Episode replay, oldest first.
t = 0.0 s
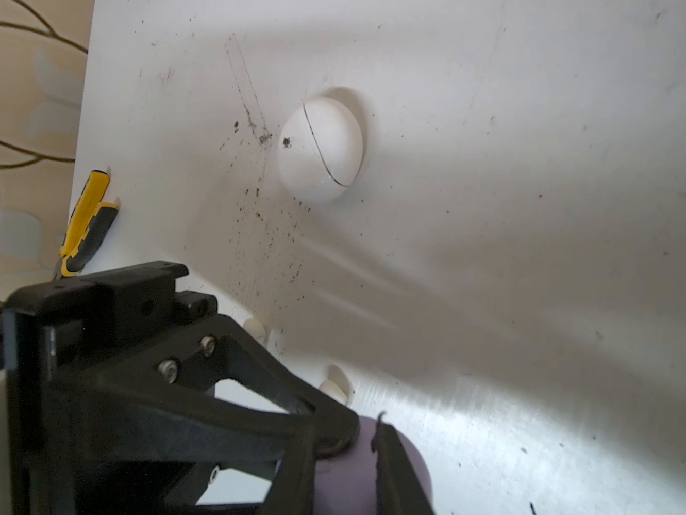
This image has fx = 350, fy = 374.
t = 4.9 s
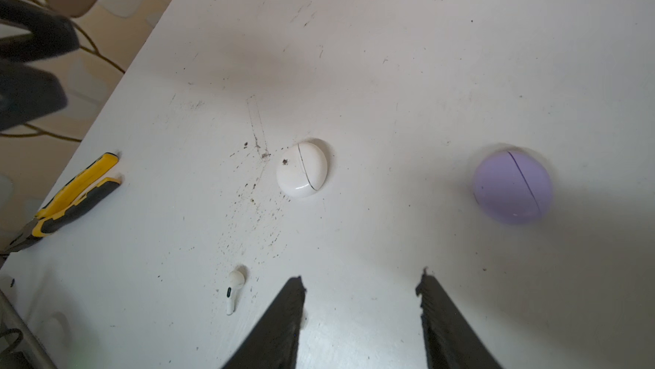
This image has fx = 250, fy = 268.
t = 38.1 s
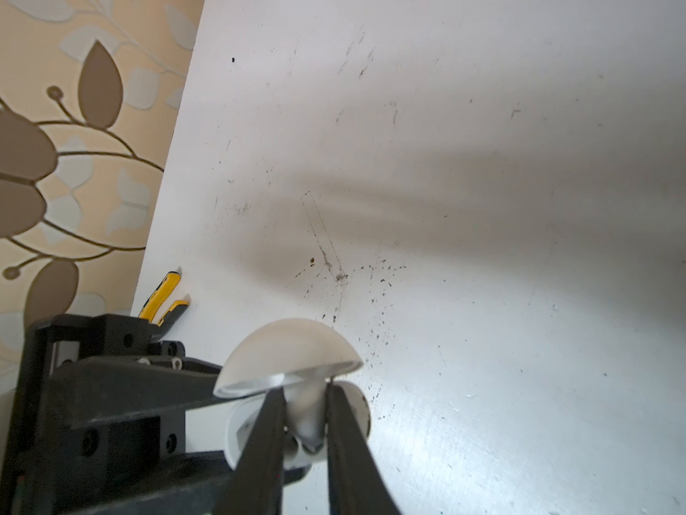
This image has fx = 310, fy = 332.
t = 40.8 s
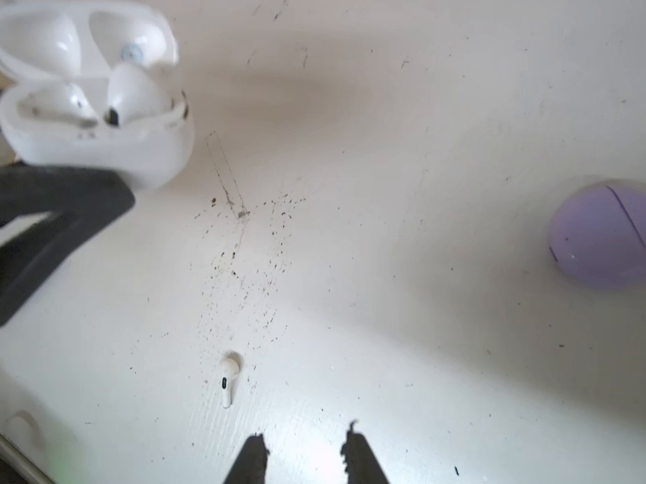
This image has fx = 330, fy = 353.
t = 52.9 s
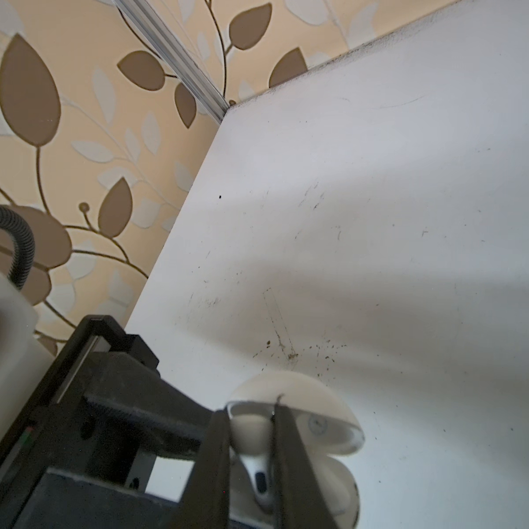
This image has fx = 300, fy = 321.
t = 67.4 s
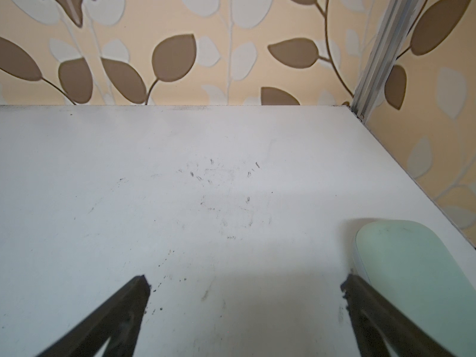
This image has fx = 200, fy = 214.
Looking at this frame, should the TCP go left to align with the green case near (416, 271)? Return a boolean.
False
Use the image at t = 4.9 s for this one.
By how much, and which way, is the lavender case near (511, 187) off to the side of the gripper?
Roughly 0.107 meters right for the lavender case near (511, 187).
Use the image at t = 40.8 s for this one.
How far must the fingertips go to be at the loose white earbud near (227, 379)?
Distance is 0.156 meters.
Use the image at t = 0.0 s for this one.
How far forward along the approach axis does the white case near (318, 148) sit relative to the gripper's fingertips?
Around 0.106 meters to go.
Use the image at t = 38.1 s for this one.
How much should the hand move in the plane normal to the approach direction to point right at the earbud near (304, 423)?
Adjust 0.001 meters right and 0.001 meters down.
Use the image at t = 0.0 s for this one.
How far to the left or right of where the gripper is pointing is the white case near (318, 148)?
About 0.010 meters left, I think.
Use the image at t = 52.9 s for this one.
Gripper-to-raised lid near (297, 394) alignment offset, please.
Move 0.017 meters right and 0.004 meters up to align with the raised lid near (297, 394).
